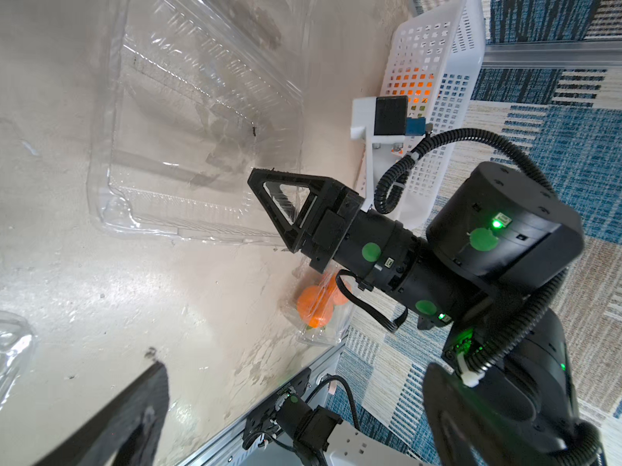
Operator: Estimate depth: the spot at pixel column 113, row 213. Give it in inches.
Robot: 7.6 inches, roughly.
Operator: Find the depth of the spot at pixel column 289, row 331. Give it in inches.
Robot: 19.4 inches from the camera.
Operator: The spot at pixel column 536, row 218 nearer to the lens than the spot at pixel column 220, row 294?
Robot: Yes.
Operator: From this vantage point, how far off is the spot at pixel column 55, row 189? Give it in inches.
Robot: It's 6.3 inches away.
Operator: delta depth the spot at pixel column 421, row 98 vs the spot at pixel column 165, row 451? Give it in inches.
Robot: Depth difference is 2.8 inches.
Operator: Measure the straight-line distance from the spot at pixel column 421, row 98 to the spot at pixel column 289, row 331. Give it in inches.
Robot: roughly 16.9 inches
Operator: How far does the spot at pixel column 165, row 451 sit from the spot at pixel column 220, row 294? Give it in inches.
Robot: About 8.2 inches apart.
